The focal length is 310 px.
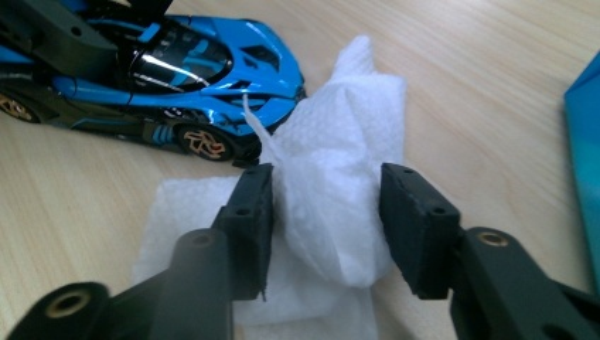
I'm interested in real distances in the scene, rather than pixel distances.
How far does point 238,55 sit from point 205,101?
1.11 inches

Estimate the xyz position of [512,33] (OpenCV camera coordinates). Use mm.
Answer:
(124, -79, 177)

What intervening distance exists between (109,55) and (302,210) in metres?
0.088

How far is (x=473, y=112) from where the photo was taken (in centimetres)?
14.3

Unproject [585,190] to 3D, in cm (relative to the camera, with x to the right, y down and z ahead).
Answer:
(10.2, 0.8, 10.9)

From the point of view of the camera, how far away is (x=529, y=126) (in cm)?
13.8

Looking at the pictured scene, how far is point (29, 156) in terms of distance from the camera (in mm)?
131

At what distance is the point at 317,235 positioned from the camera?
79 mm

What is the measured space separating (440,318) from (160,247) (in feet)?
0.296

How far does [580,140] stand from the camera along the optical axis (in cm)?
12.2

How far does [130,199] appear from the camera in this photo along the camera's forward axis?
0.120m

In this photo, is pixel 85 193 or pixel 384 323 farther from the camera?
pixel 85 193

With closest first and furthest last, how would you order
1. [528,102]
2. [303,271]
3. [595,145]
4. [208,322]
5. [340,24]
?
[208,322]
[303,271]
[595,145]
[528,102]
[340,24]

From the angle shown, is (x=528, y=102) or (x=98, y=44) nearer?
(x=98, y=44)

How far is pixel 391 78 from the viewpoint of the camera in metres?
0.133

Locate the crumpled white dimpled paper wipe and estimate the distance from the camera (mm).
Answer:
(333,206), 83 mm

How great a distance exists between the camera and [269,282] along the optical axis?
0.085 metres

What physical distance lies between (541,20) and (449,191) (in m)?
0.145
